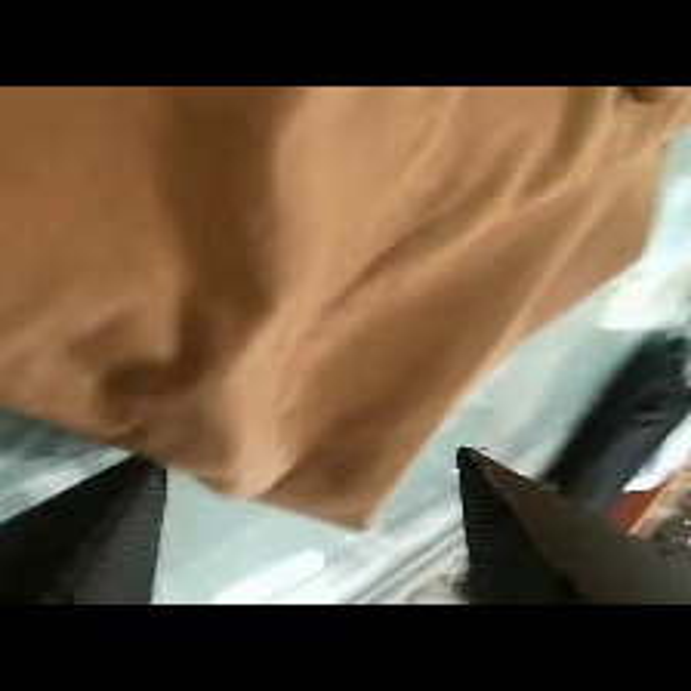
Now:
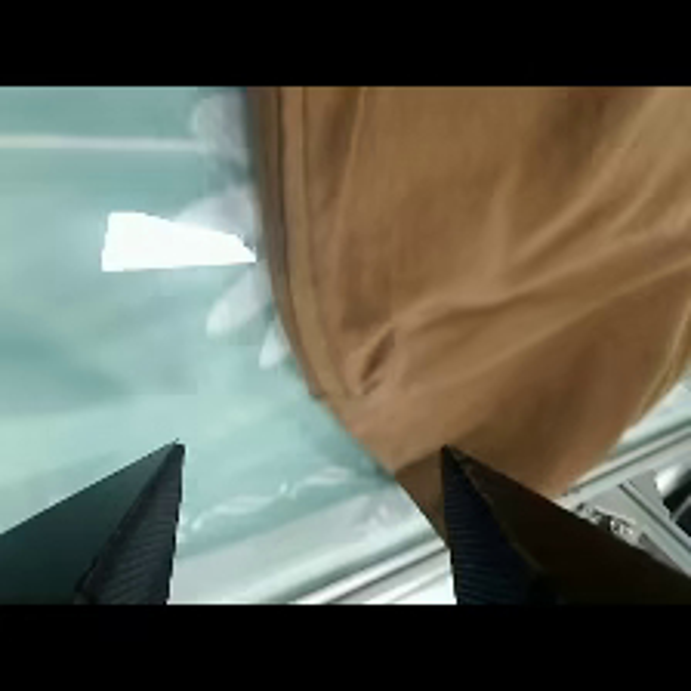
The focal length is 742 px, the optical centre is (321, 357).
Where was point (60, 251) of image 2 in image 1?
out of view
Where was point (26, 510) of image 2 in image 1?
out of view
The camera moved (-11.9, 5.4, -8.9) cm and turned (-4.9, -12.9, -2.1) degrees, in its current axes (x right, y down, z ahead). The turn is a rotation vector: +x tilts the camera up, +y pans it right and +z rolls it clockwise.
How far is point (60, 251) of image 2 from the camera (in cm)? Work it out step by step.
Match in image 1: out of view, so can't triangulate
Estimated depth ≈ 13.9 cm
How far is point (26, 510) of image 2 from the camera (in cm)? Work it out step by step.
Match in image 1: out of view, so can't triangulate
Estimated depth ≈ 18.0 cm
